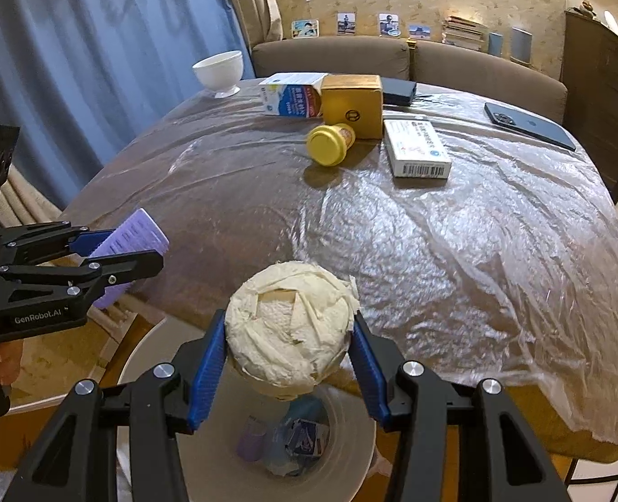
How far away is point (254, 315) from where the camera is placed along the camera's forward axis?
0.337ft

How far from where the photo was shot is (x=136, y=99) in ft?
2.520

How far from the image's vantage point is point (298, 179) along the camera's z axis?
0.223 meters

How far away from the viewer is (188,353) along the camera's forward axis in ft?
0.273

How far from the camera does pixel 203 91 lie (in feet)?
1.443

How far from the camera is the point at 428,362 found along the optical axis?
0.123 m

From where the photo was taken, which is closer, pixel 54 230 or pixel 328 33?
pixel 54 230

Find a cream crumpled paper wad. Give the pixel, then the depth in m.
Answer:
[289,343], 0.096 m

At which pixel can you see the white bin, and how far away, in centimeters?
(212,480), 24.8 centimeters

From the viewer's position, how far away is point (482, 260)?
0.504ft

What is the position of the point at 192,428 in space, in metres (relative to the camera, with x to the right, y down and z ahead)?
(-0.031, 0.049, 0.060)

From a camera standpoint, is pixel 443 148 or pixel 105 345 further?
pixel 105 345

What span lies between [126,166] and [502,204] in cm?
41.9

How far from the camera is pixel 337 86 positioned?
0.214 m

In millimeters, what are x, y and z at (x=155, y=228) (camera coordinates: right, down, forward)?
(-94, -14, 152)

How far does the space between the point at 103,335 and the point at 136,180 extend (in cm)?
92.4

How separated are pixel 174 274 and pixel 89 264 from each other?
68mm

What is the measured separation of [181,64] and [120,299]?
119.7 centimetres

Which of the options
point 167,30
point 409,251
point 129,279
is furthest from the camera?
point 167,30
